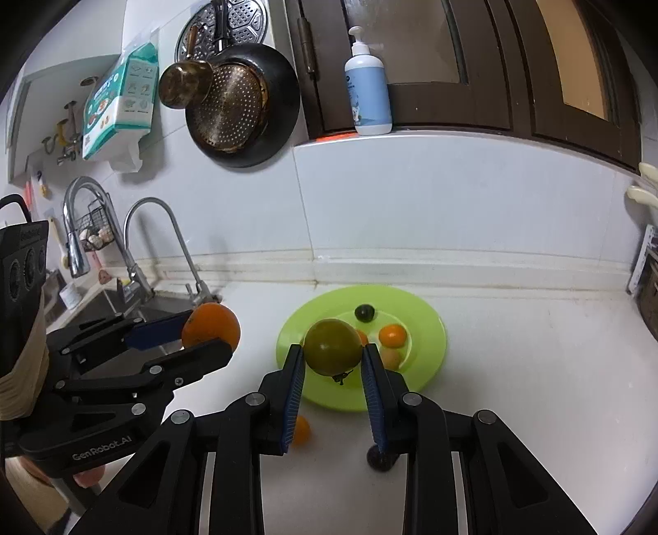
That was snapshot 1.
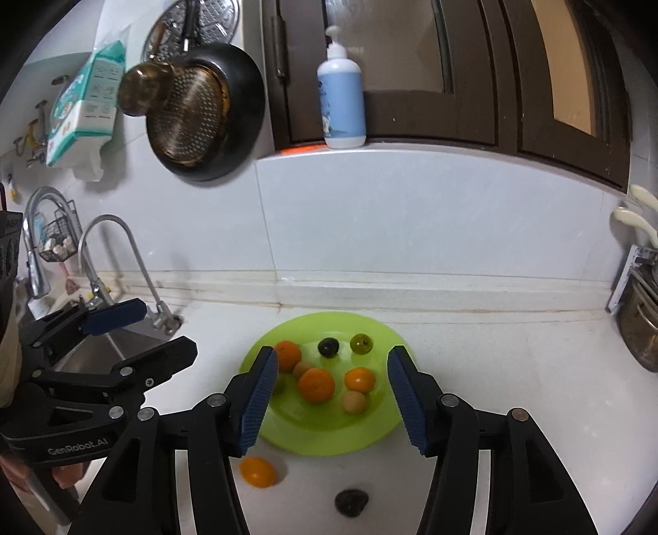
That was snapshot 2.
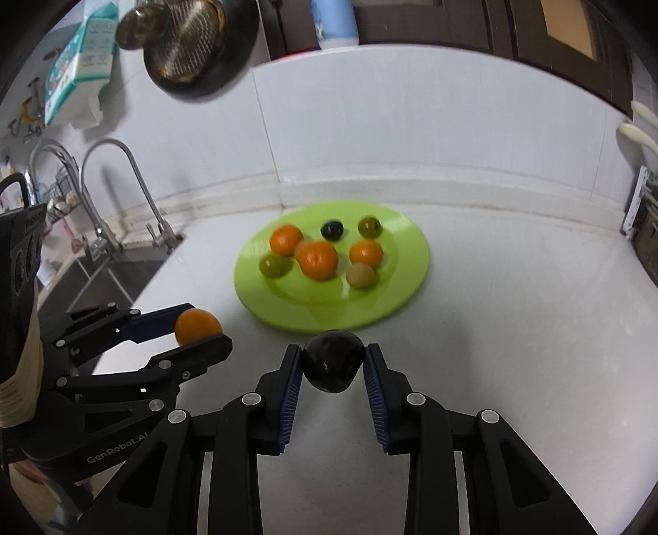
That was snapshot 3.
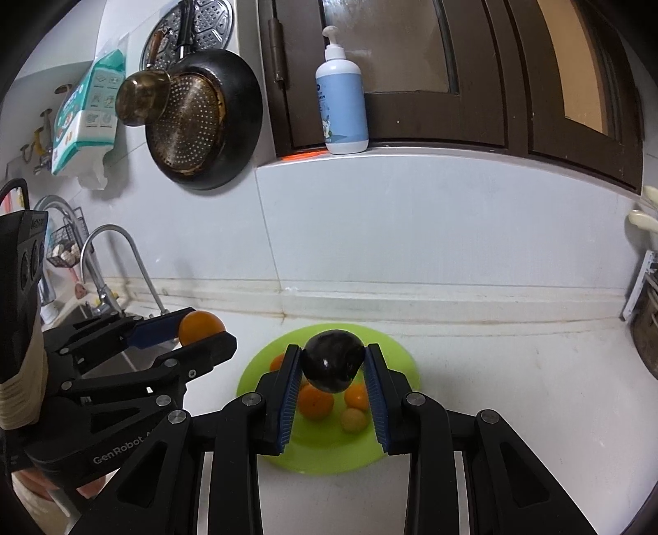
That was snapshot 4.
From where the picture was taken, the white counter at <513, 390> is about 237 millimetres away.
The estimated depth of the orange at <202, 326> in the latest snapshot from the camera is 141 millimetres.
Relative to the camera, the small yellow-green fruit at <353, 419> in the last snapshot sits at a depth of 228 millimetres.
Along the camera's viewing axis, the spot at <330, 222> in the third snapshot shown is 301 millimetres out.
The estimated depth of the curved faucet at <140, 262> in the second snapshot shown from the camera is 341 millimetres.
